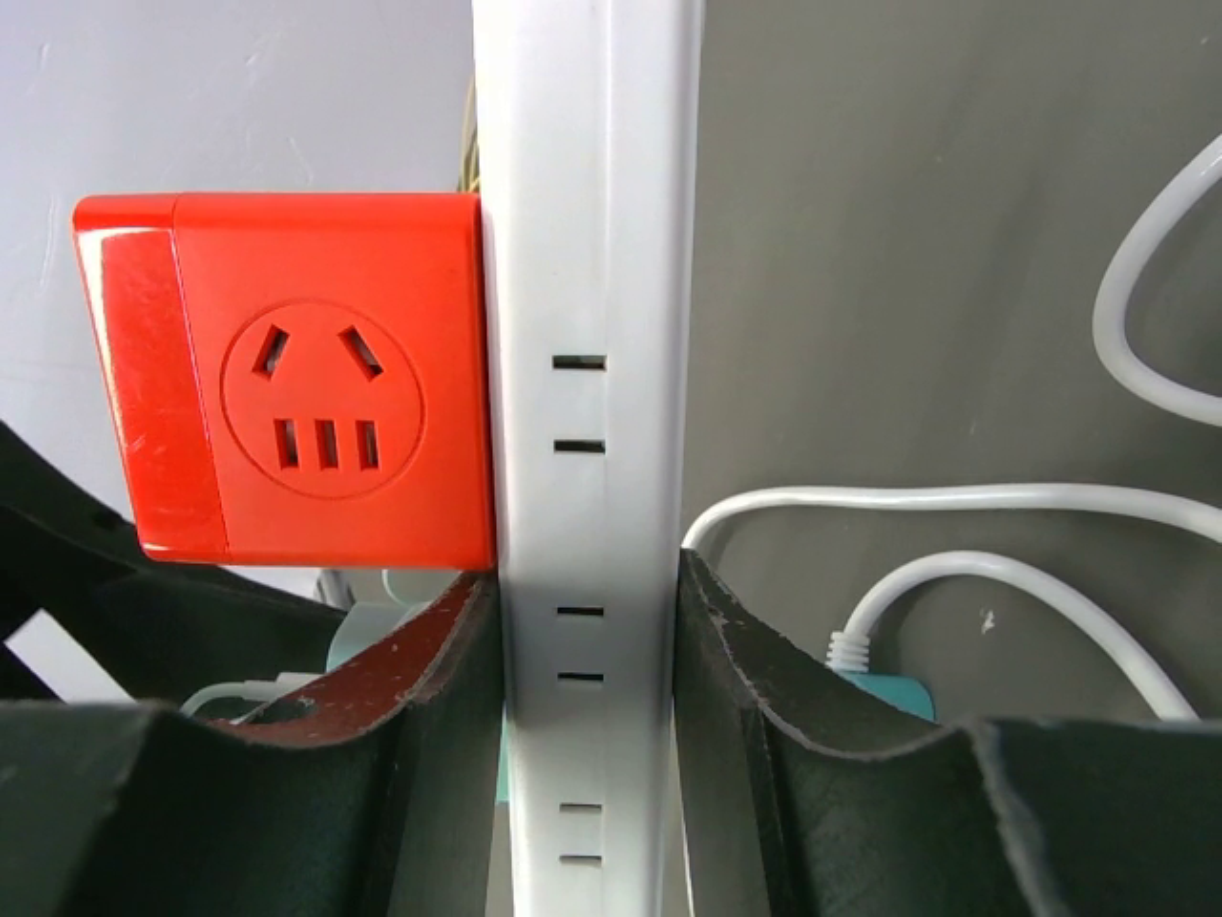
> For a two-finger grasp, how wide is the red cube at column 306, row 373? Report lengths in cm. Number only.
6.0
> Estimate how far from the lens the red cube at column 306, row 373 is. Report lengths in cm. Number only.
11.5
